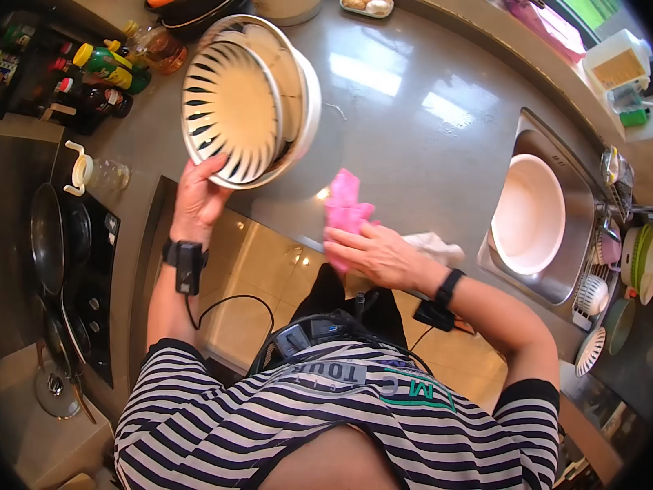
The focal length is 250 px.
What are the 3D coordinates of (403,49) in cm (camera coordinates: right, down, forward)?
(24.2, -59.1, 56.2)

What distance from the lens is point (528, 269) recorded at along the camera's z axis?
20.20 inches

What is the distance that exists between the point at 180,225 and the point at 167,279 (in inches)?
3.05

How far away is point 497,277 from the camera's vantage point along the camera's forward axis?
0.447 m

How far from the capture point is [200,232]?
0.314 m

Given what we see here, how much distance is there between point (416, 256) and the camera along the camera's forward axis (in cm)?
37.0

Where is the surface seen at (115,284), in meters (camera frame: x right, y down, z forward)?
(-0.575, 0.117, 0.497)

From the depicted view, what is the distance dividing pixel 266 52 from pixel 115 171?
1.506 ft

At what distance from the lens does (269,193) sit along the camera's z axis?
44.2cm

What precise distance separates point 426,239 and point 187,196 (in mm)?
379

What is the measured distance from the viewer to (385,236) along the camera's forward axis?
1.270 feet

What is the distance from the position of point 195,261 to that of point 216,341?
1.329 metres

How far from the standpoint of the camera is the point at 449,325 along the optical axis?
0.347 meters

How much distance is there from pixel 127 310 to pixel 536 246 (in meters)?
1.192

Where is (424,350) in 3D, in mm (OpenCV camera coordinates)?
(594, 637, 1332)

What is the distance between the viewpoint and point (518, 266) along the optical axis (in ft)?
1.688

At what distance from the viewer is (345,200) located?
1.363 ft
